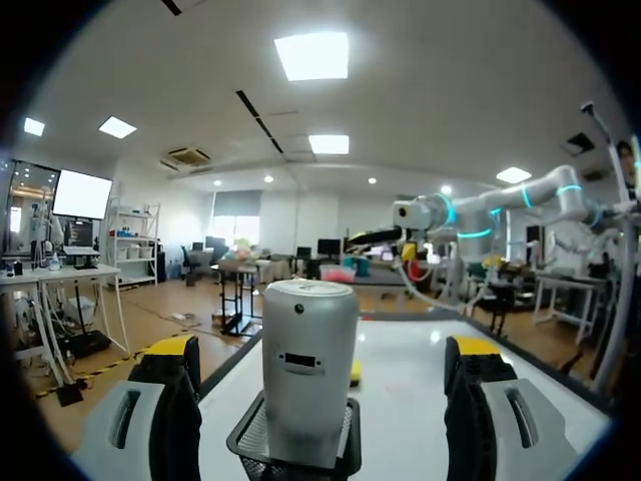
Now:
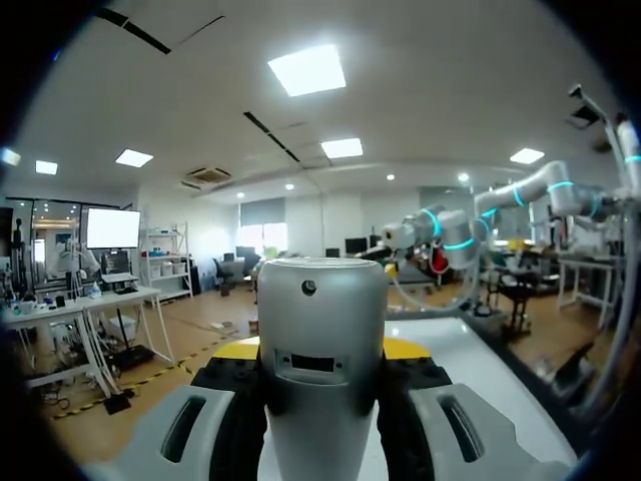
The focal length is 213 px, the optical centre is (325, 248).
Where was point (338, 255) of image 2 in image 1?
[309, 254]
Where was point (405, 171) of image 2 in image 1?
[387, 176]
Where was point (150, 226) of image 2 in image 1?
[122, 204]
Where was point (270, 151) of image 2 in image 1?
[255, 138]
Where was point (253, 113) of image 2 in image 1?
[246, 93]
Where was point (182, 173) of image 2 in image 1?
[163, 152]
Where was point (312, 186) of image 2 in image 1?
[292, 182]
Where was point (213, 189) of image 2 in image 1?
[191, 173]
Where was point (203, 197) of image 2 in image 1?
[180, 180]
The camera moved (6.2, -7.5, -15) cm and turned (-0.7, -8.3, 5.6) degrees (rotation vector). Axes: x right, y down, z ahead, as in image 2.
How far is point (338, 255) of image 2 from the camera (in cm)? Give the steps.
In image 1: (309, 254)
Lens distortion: small
Without the rotation = (309, 254) rotated by (0.7, 8.3, -5.6) degrees = (340, 251)
Shift in y = 251 - 255 = -4 px, too small to triangulate
Estimated depth ≈ 520.2 cm
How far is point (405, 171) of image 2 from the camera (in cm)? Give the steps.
In image 1: (387, 176)
Lens distortion: too large to triangulate
Estimated depth ≈ 400.6 cm
